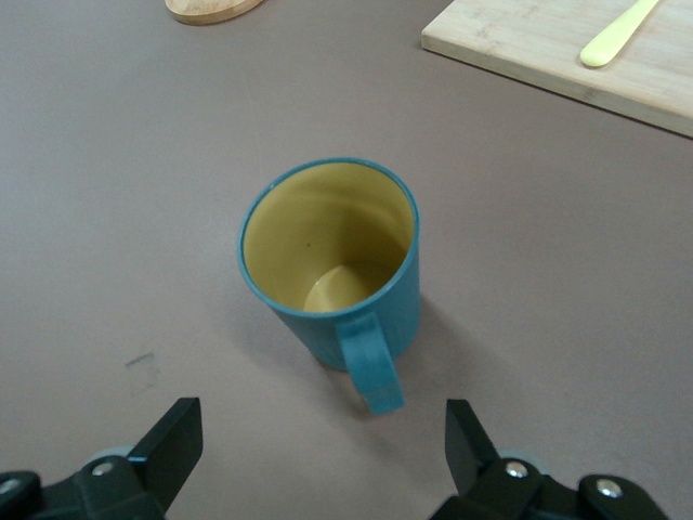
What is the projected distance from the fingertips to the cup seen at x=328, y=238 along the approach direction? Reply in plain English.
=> The along-axis distance from the fingertips to the cup seen at x=328, y=238 works out to 9.1 cm.
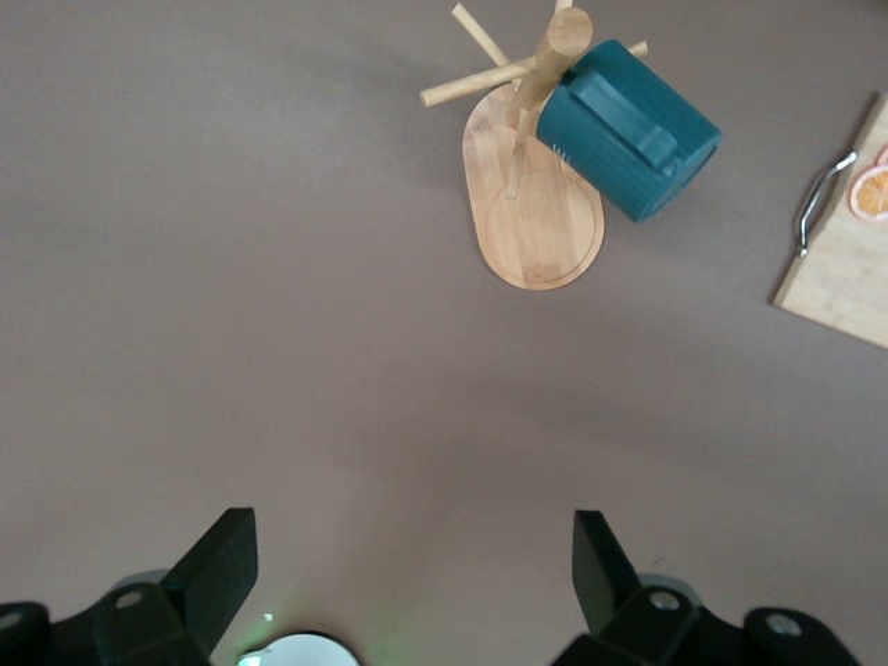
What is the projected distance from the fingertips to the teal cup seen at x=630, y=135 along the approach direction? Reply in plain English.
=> The along-axis distance from the fingertips to the teal cup seen at x=630, y=135 works out to 18.0 cm.
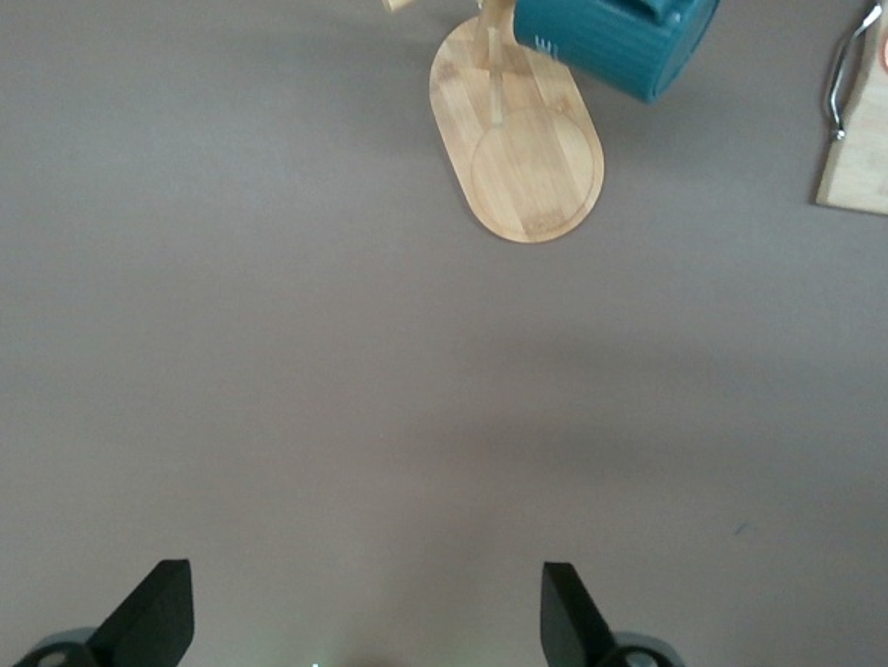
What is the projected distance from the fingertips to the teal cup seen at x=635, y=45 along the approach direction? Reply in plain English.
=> The along-axis distance from the fingertips to the teal cup seen at x=635, y=45 works out to 19.2 cm.
